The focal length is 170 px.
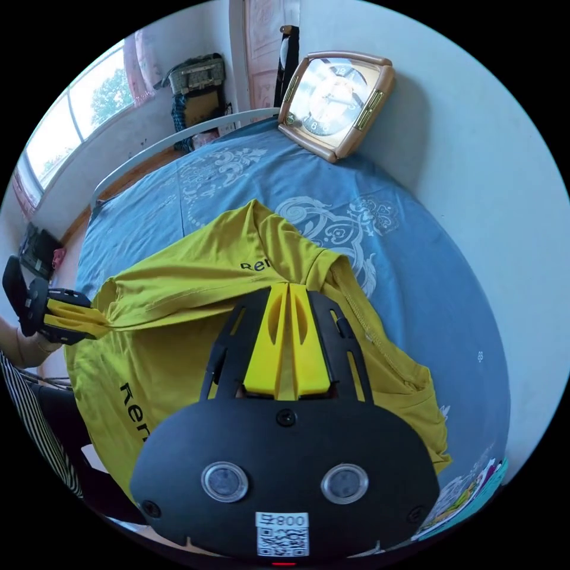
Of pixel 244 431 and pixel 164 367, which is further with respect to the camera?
pixel 164 367

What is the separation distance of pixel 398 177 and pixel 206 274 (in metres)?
0.603

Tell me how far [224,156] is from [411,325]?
739 mm

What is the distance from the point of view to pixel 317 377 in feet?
0.203

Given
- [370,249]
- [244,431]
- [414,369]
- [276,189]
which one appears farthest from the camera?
[276,189]

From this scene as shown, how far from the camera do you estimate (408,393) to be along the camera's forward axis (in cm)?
19.0

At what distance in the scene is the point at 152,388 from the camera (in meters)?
0.199

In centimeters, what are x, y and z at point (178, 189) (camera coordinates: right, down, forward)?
(-34.4, -31.4, 40.2)

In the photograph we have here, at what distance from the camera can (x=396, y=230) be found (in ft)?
1.047

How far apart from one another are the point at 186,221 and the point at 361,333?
445 mm

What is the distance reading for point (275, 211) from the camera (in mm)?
348

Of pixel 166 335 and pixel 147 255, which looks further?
pixel 147 255

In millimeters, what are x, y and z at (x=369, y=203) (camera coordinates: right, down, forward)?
(200, -208, 348)

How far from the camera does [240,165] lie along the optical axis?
43.0 cm

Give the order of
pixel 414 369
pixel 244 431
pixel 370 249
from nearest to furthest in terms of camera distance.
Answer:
pixel 244 431, pixel 414 369, pixel 370 249

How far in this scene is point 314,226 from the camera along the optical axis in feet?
1.077

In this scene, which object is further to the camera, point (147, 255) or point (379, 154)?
point (379, 154)

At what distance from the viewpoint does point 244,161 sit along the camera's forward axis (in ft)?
1.436

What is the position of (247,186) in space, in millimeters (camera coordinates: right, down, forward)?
(-105, -271, 384)

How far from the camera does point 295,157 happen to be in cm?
44.1

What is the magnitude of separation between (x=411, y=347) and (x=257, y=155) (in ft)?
2.197

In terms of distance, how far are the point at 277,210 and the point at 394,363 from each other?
1.226ft

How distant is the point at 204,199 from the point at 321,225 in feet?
1.033
